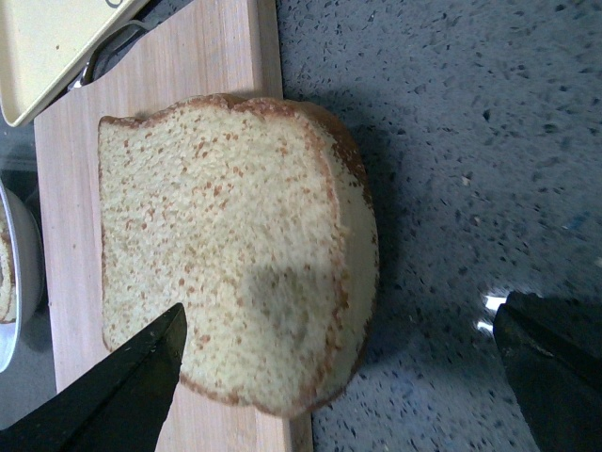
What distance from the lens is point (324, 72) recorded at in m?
0.14

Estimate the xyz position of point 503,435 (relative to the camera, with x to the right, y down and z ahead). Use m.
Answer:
(0.057, 0.057, 0.104)

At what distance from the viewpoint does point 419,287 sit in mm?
118

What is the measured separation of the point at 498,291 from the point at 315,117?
7.1cm

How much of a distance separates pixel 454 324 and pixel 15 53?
1.414 ft

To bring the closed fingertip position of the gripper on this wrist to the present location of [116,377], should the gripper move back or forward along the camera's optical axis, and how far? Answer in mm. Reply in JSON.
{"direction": "back", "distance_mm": 29}

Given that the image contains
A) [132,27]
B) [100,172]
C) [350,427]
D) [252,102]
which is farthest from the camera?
[132,27]

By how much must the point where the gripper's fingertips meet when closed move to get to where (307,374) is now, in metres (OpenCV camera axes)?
(-0.006, 0.018, 0.006)

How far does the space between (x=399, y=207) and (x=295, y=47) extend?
2.96 inches

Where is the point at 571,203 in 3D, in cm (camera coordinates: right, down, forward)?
(6.7, -0.7, 9.2)

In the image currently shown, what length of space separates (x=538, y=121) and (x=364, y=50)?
2.34 inches

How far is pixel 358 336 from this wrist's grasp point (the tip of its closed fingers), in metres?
0.01

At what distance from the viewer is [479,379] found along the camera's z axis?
0.11 m

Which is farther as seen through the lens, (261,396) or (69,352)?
(69,352)

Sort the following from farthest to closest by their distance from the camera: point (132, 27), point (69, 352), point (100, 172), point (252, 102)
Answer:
point (69, 352) > point (132, 27) > point (100, 172) > point (252, 102)

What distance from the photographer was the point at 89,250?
0.772 feet

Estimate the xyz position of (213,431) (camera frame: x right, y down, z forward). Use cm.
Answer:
(-3.9, 8.9, 16.4)

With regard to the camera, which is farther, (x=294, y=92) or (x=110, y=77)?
(x=110, y=77)

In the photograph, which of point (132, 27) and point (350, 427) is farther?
point (132, 27)

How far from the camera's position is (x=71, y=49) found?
0.27m

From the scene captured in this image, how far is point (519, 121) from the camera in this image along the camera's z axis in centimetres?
9.8

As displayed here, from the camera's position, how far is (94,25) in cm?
24.3

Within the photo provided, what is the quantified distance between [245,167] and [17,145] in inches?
14.34

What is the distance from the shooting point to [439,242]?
0.11 meters

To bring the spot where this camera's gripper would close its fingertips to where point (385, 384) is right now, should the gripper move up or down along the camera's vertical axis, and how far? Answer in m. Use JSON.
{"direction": "down", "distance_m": 0.030}

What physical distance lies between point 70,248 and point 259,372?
0.20 metres

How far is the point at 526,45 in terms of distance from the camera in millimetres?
97
